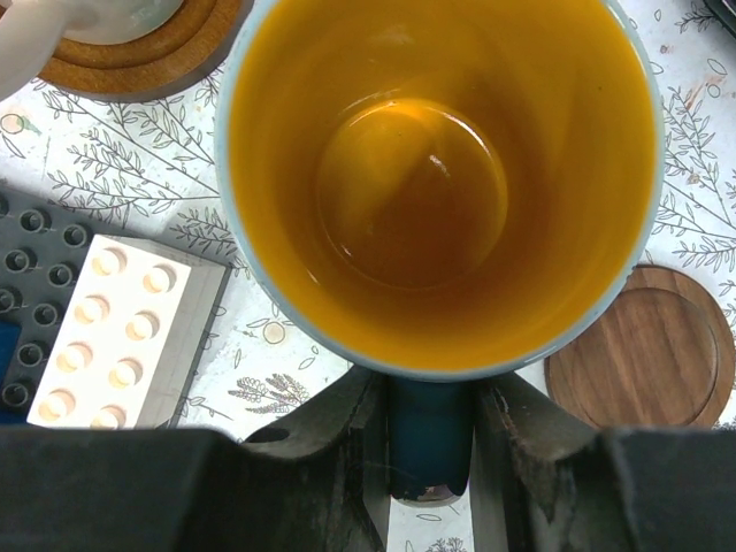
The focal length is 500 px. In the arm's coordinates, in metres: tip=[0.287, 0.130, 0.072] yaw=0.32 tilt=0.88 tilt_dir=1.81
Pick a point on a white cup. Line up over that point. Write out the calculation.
White cup: at (4, 66)
Where the gripper would land: (417, 323)
Offset right in the picture ~ -0.108 m
Offset up in the picture ~ 0.072 m
Picture right, in the arm's axes = (cos(yaw), sin(yaw)) = (cos(0.32), sin(0.32)) = (0.949, 0.315)
Picture up, in the arm's axes = (-sin(yaw), cos(yaw)) = (-0.315, 0.949)
Move = offset right * picture right + offset up * picture up = -0.108 * (0.949, 0.315) + 0.072 * (-0.315, 0.949) = (-0.125, 0.034) m
Target = tip + move = (0.287, 0.130) + (-0.125, 0.034) = (0.162, 0.164) m
Length of the move = sqrt((-0.125)**2 + 0.034**2) = 0.130 m
Lined up before the move (within 0.02 m)? 0.130 >= 0.02, so no
